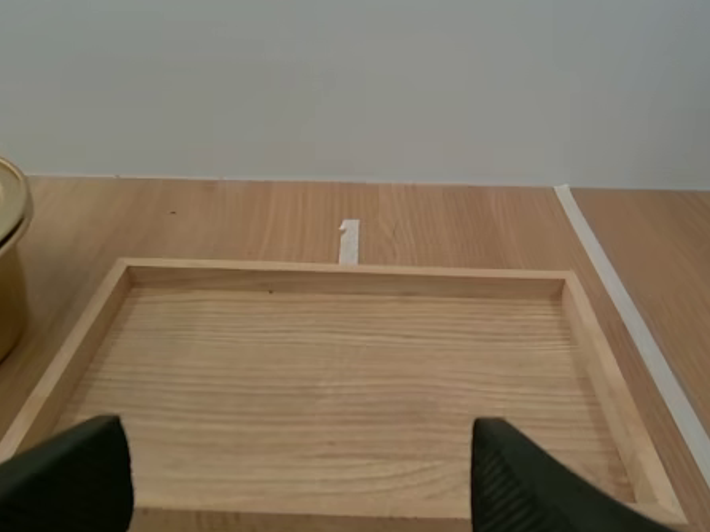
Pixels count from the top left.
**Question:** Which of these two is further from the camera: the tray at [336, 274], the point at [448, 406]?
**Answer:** The tray at [336, 274].

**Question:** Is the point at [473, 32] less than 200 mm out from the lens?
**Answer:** No.

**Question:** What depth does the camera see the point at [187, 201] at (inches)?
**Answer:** 18.0 in.

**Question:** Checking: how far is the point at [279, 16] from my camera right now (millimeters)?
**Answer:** 417 mm.

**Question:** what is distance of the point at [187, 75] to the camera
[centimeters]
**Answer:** 44.2 cm.

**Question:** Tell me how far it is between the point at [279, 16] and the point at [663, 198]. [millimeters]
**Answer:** 314 mm.

